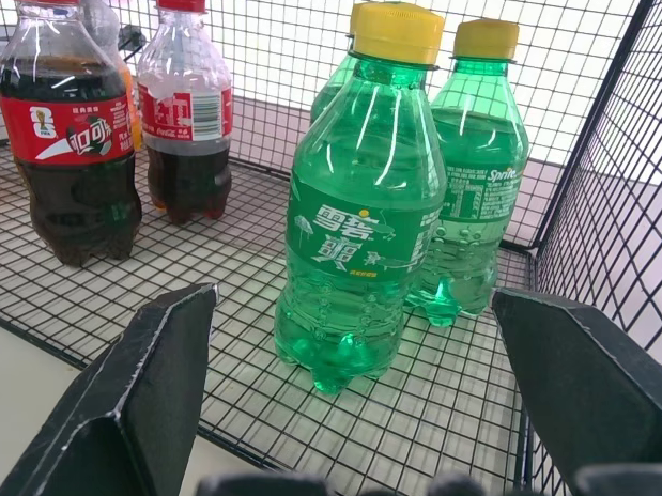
Depth to the surface at (552, 337), please.
1) 0.05 m 2) 0.08 m 3) 0.03 m
Answer: 2) 0.08 m
Can you tell how far the surface at (429, 418) is from the camera?
1) 0.20 m 2) 0.34 m
Answer: 1) 0.20 m
farther from camera: the surface at (328, 230) or the surface at (312, 428)?
1) the surface at (328, 230) 2) the surface at (312, 428)
Answer: 2) the surface at (312, 428)
From this vantage point, how far off is the surface at (319, 288)?
1) 0.04 m 2) 0.09 m 3) 0.18 m
Answer: 3) 0.18 m
